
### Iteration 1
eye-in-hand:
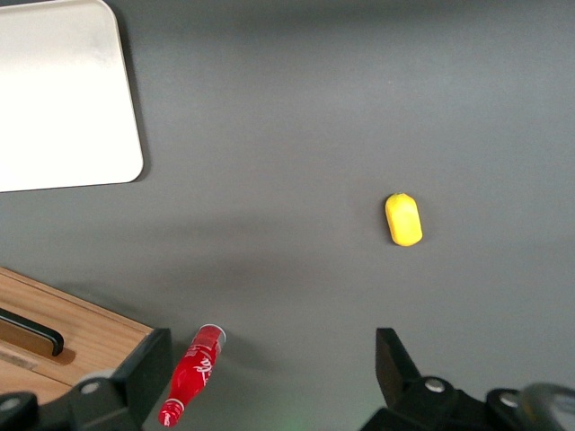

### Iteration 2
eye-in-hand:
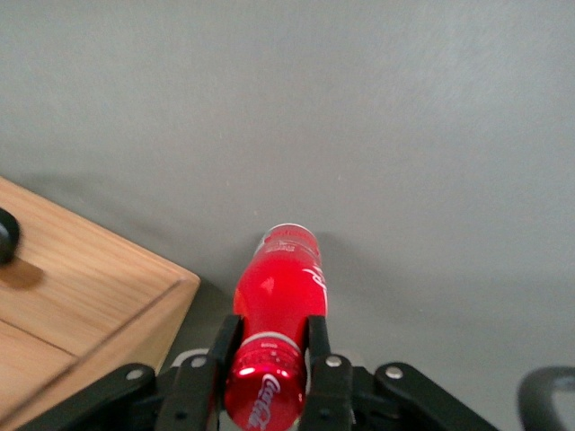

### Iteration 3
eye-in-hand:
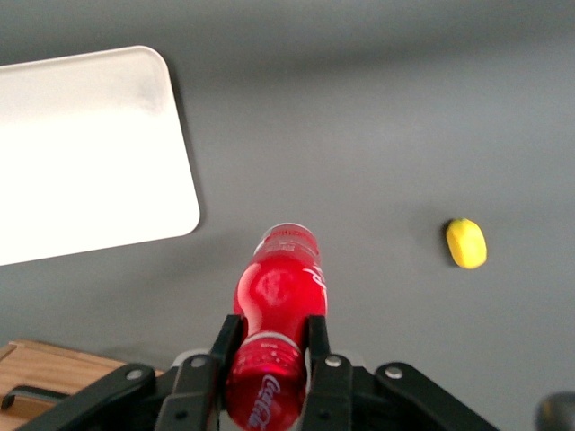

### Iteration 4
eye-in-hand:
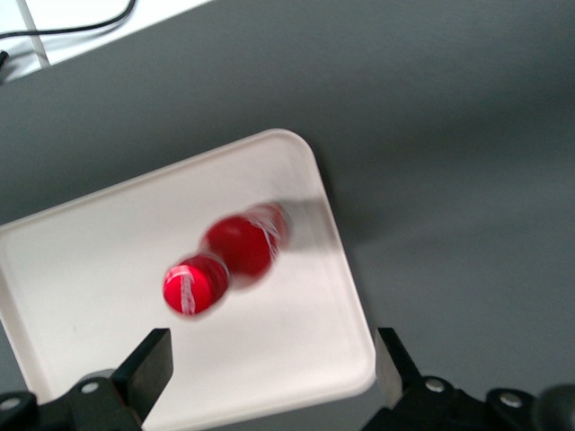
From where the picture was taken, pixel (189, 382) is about 37 cm away.
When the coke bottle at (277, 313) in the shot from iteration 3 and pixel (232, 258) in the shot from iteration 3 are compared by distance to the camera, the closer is the coke bottle at (277, 313) in the shot from iteration 3.
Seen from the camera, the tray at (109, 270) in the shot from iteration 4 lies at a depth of 36 cm.
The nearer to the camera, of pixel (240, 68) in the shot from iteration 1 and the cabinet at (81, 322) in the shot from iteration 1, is pixel (240, 68) in the shot from iteration 1.
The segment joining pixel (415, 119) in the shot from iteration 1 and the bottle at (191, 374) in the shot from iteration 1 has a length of 50 cm.
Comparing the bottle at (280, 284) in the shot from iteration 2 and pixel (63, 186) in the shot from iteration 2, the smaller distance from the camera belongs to the bottle at (280, 284) in the shot from iteration 2.
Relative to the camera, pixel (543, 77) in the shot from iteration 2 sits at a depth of 31 cm.
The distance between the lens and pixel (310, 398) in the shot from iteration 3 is 8 cm.
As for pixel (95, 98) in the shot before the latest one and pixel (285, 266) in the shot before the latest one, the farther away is pixel (95, 98) in the shot before the latest one.
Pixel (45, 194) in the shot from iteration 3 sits 50 cm from the camera.
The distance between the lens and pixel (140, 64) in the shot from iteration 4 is 33 cm.
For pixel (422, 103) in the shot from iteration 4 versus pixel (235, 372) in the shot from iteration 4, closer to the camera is pixel (422, 103) in the shot from iteration 4.
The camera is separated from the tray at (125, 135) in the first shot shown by 54 cm.
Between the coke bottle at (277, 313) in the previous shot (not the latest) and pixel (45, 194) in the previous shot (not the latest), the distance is 49 cm.
